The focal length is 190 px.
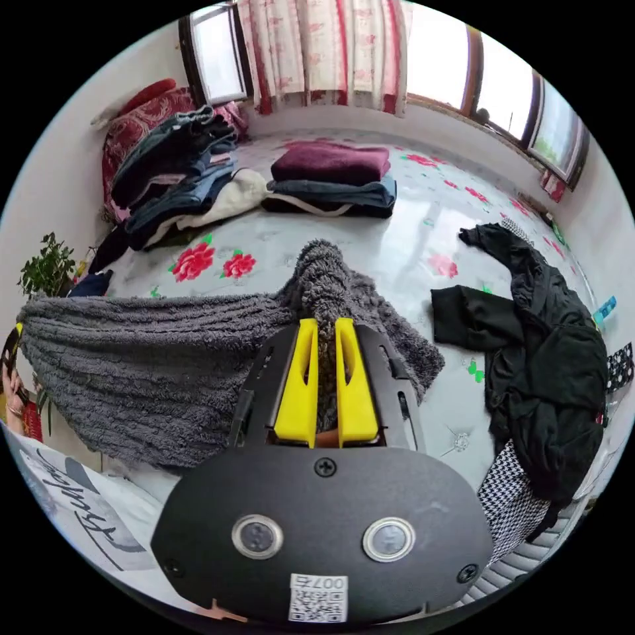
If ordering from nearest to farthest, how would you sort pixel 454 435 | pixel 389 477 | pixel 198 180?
pixel 389 477 → pixel 454 435 → pixel 198 180

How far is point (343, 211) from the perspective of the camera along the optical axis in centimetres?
44.5

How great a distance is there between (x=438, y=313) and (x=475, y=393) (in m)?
0.16

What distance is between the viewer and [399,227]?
17.02 inches

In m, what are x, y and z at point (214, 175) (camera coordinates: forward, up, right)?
(0.400, 0.437, -0.312)

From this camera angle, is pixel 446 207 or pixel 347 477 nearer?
pixel 347 477

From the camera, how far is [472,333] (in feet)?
0.92

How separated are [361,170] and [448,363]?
46.8 centimetres

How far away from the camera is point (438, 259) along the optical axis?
38.2 centimetres

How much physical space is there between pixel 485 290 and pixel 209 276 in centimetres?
67.2

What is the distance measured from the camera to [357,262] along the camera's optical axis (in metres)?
0.38

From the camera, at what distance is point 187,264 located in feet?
1.39

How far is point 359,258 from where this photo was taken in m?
0.39

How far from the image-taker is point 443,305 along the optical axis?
30.6cm

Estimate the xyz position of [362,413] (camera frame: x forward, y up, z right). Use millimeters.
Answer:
(65, -34, 16)

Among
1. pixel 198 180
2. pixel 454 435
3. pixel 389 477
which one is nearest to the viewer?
pixel 389 477

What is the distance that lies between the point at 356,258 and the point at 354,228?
4.35 inches

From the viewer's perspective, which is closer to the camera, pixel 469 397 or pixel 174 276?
pixel 469 397

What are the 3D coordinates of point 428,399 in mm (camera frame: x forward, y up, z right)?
(254, -124, 177)

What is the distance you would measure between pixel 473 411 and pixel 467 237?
464 millimetres

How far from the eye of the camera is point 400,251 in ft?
1.29

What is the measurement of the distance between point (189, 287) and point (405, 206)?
0.66m

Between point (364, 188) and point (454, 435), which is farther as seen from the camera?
point (364, 188)
